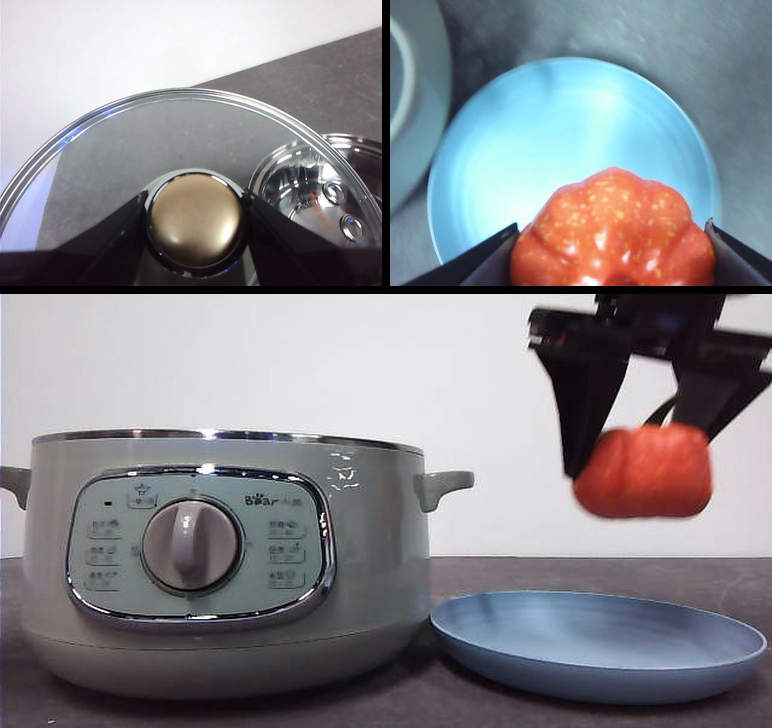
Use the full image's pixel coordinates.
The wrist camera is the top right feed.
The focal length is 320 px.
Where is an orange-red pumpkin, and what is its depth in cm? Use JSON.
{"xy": [612, 257], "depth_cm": 9.6}
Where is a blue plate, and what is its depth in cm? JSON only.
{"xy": [557, 135], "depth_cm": 25.3}
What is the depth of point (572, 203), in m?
0.10
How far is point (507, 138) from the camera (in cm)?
24.9
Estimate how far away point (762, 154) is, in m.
0.26
